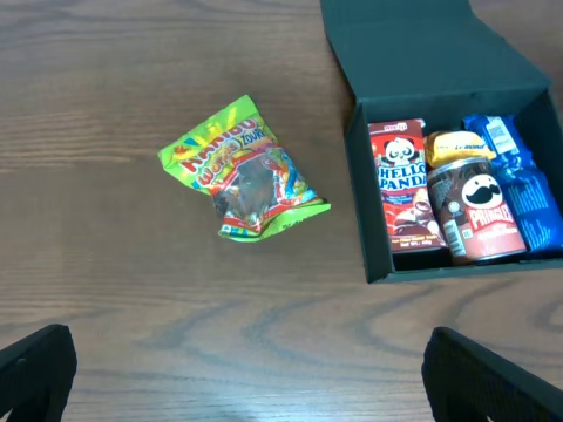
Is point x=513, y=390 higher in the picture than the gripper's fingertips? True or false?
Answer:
False
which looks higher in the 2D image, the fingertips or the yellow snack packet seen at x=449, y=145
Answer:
The yellow snack packet seen at x=449, y=145
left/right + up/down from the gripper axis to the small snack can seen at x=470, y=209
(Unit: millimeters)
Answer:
220 millimeters right, 88 millimeters down
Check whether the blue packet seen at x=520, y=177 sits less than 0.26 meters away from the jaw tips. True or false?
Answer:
False
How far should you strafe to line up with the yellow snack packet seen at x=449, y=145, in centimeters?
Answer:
21.5 centimeters right
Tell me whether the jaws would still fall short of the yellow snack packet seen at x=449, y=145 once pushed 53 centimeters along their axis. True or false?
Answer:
False
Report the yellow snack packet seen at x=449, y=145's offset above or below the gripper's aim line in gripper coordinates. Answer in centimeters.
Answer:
4.2 centimeters down
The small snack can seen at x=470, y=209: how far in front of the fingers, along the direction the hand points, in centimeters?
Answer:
Approximately 26.1 centimeters
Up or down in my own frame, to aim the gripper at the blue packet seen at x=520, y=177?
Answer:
Down
